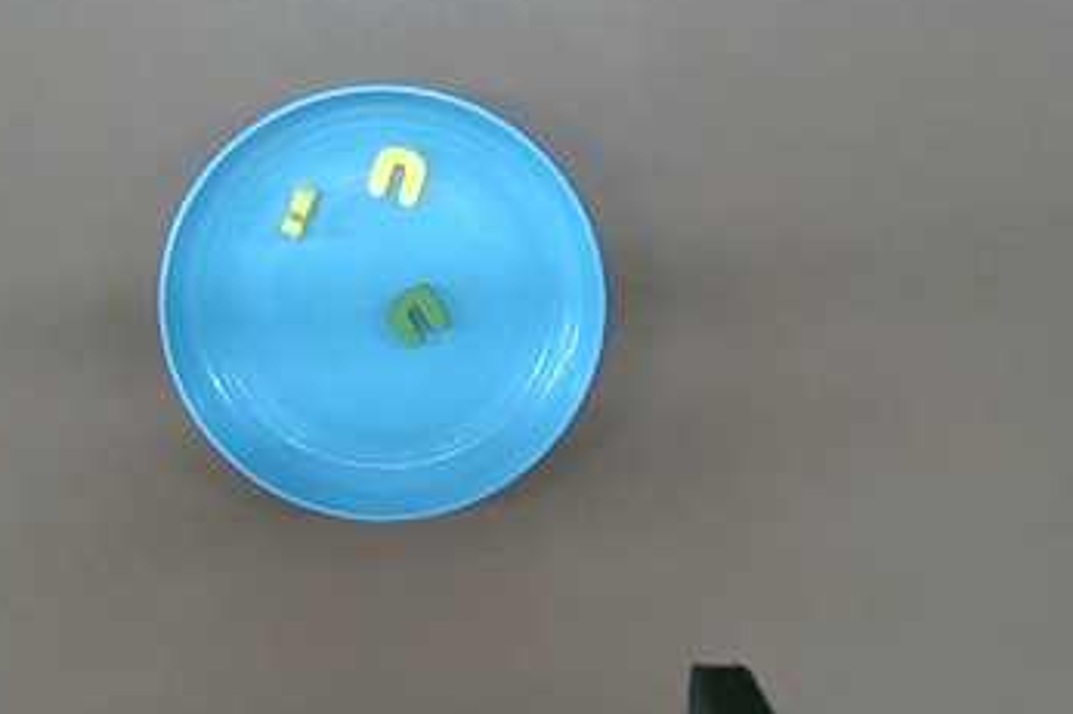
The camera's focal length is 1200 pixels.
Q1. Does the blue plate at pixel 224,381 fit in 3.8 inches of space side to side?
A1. no

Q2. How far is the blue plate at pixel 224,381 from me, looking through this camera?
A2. 0.547 meters

